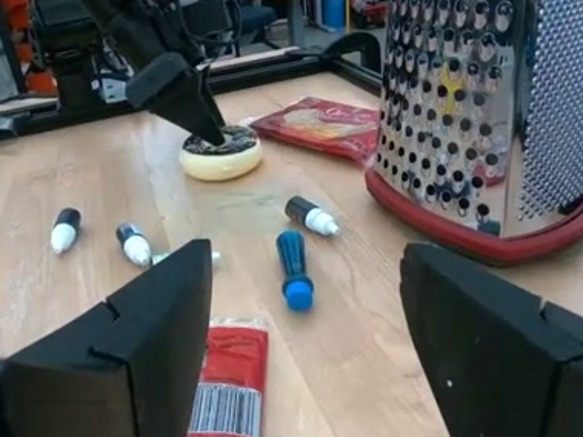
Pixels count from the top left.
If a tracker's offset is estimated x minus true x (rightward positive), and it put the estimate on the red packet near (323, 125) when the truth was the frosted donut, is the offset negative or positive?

Positive.

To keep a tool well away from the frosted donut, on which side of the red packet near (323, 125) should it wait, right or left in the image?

Right.

